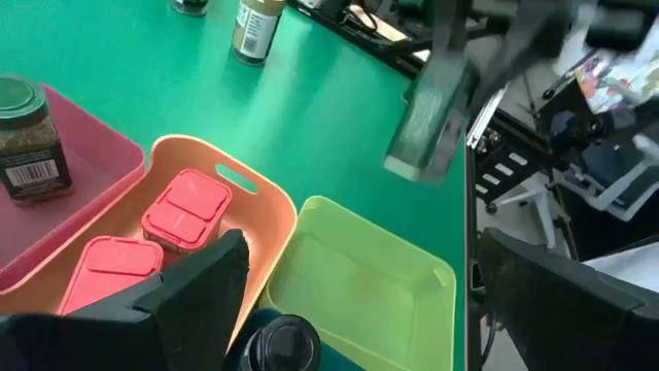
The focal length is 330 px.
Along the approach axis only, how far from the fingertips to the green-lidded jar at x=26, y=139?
Counting only the direction the gripper points, the green-lidded jar at x=26, y=139 is ahead of the jaw tips by 13.6 centimetres.
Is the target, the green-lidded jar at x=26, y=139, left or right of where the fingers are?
The lateral correction needed for the green-lidded jar at x=26, y=139 is to the left.
